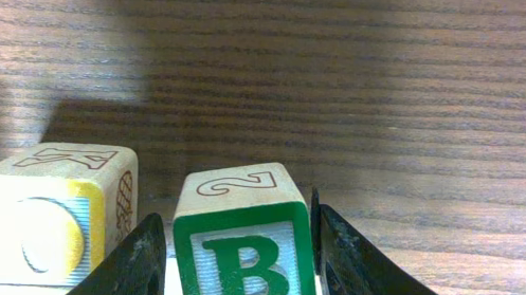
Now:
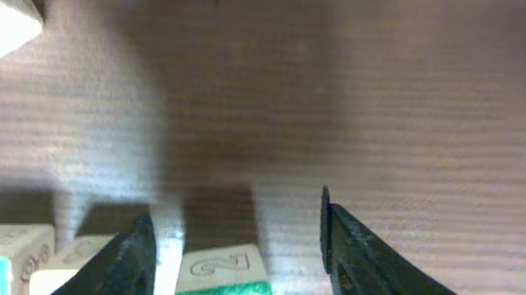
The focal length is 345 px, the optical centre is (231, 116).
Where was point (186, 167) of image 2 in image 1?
[161, 48]
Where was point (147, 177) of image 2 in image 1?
[109, 62]
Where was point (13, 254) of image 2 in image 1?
out of view
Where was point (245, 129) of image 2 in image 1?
out of view
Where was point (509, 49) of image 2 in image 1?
out of view
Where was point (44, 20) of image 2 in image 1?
out of view
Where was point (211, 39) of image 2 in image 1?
out of view
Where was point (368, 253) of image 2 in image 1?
on the gripper
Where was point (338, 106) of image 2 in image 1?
out of view
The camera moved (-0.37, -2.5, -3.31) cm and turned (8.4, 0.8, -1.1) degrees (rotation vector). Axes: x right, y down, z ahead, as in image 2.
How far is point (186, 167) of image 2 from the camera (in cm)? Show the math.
In image 1: (161, 48)
Lens distortion: small
With the camera's turn undone = (161, 48) rotated by (-8.4, -0.8, 1.1) degrees = (158, 98)
Shift in y = 98 - 167 = -69 px
Pixels from centre = 98 - 116 = -18 px
Depth = (focal length × move down - pixels from centre × move ahead) / shift = (345 × (-2.5) - (-18) × (-3.31)) / (-69) = (-862.5 - 59.58) / (-69) = -922.08 / (-69) = 13.4 cm
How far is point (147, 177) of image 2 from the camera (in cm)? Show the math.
In image 1: (109, 62)
Lens distortion: small
With the camera's turn undone = (109, 62) rotated by (-8.4, -0.8, 1.1) degrees = (106, 111)
Shift in y = 111 - 177 = -66 px
Pixels from centre = 111 - 116 = -5 px
Depth = (focal length × move down - pixels from centre × move ahead) / shift = (345 × (-2.5) - (-5) × (-3.31)) / (-66) = (-862.5 - 16.55) / (-66) = -879.05 / (-66) = 13.3 cm
